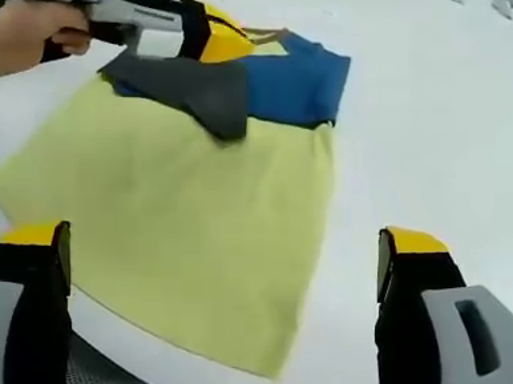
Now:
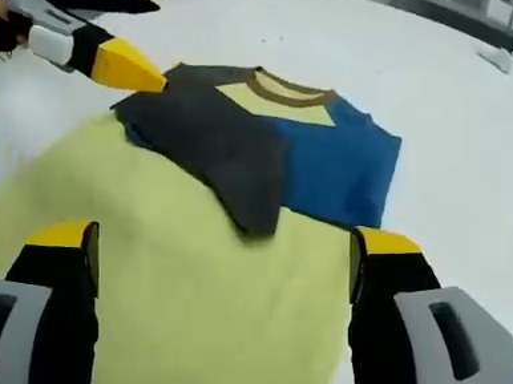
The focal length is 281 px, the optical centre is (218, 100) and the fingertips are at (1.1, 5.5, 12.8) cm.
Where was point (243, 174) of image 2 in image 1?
[214, 97]
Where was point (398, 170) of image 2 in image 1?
[349, 83]
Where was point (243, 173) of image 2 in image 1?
[214, 97]
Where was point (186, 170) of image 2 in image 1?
[167, 104]
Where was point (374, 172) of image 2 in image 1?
[326, 84]
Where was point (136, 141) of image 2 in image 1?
[123, 93]
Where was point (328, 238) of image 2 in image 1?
[292, 135]
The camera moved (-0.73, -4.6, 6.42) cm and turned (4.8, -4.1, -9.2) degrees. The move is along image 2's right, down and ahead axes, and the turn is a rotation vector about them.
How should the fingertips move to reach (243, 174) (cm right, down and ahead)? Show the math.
Same point in image 1: (214, 97)
Lens distortion: small
Corrected for the turn = (214, 97) rotated by (-4.8, 4.1, 9.2) degrees = (233, 122)
Parallax in y = 122 − 174 = -52 px
Pixels from centre = 122 − 100 = 22 px
Depth = (focal length × move down − pixels from centre × move ahead) ÷ parallax = (281 × (-4.6) − 22 × 6.42) ÷ (-52) = (-1292.6 − 141.24) ÷ (-52) = -1433.84 ÷ (-52) = 27.6 cm
Right of the camera ≈ 2.5 cm
Down from the camera ≈ 7.4 cm
Offset = (right, down, depth) − fingertips = (2.5, 7.4, 27.6) − (1.1, 5.5, 12.8) = (1.4, 1.9, 14.8) cm
Is that point where the fingertips would close? no
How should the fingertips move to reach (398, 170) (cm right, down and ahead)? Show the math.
Same point in image 1: (349, 83)
Lens distortion: too large to triangulate
Depth by eye ≈ 26.3 cm
Right of the camera ≈ 20.2 cm
Down from the camera ≈ 7.9 cm
Offset = (right, down, depth) − fingertips = (20.2, 7.9, 26.3) − (1.1, 5.5, 12.8) = (19.1, 2.4, 13.5) cm
Is that point where the fingertips would close? no
